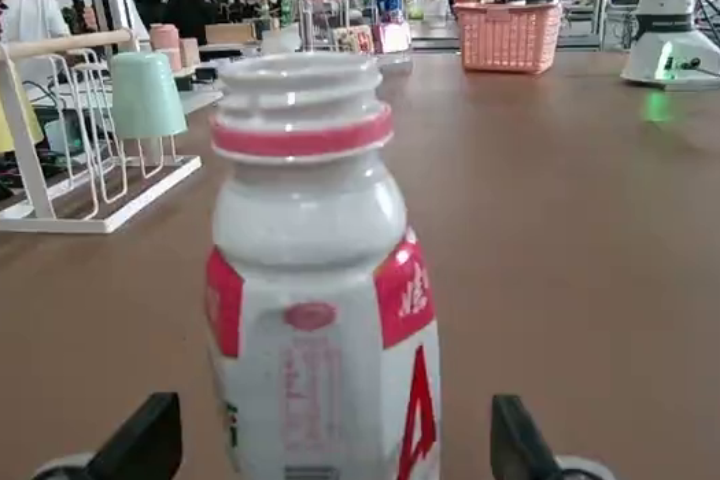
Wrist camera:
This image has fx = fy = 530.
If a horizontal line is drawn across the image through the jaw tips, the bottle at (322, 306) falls above it.
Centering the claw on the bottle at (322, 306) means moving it 0 mm to the left and 41 mm up.
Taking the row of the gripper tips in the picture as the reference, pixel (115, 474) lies below it.
